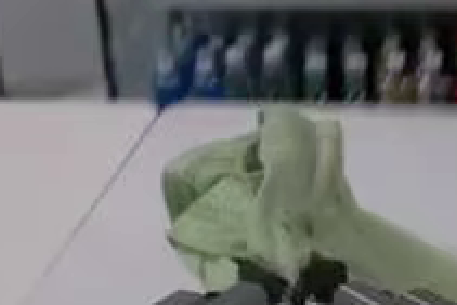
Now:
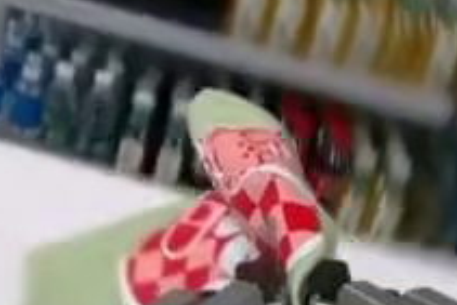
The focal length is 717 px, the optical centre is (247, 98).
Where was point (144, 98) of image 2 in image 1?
[315, 63]
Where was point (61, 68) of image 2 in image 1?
[231, 53]
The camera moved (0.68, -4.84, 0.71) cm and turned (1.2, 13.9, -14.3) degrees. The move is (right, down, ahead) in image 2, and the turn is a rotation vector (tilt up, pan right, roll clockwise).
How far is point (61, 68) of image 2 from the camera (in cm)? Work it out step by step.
Same point in image 1: (231, 53)
Lens distortion: small
With the camera's turn undone = (231, 53) rotated by (-1.2, -13.9, 14.3) degrees = (65, 42)
Shift in y = 42 − 68 = -26 px
Pixels from centre = 42 − 98 = -56 px
Depth = (focal length × move down − pixels from centre × move ahead) / shift = (717 × (-4.84) − (-56) × 0.71) / (-26) = (-3470.28 − (-39.76)) / (-26) = -3430.52 / (-26) = 131.9 cm
